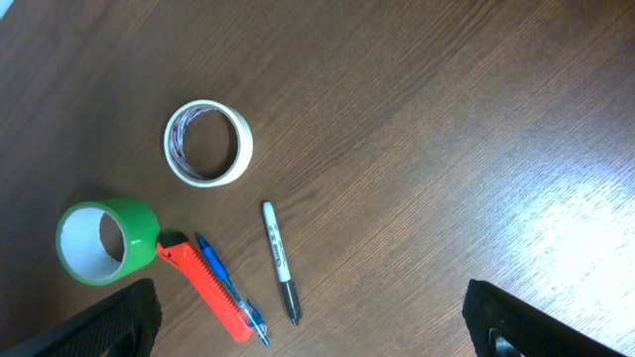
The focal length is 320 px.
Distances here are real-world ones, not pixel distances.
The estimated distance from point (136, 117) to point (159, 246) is 6 inches.
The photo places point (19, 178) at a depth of 16 inches.
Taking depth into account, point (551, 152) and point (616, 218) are 3 inches apart.
